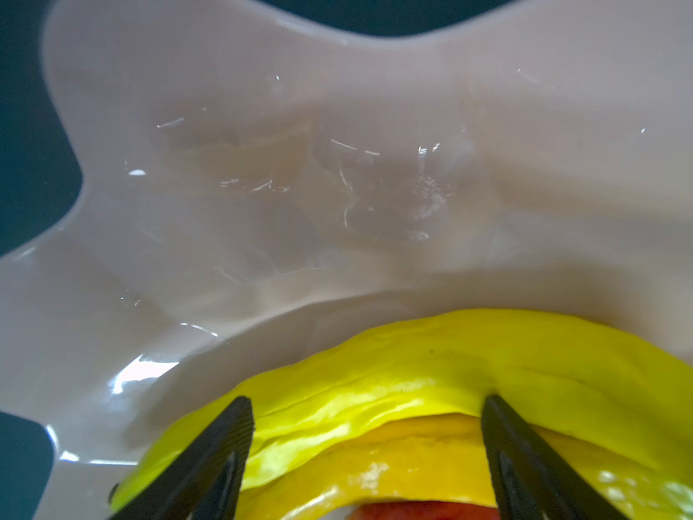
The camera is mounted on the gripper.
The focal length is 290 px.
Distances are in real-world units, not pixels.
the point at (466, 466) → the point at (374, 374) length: 4.7 centimeters
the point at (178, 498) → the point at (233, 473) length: 2.6 centimeters
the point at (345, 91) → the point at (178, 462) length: 9.6 centimeters
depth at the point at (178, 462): 7.3 centimeters
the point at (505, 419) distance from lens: 8.2 centimeters
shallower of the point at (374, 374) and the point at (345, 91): the point at (345, 91)
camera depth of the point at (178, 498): 6.5 centimeters
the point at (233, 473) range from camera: 8.9 centimeters
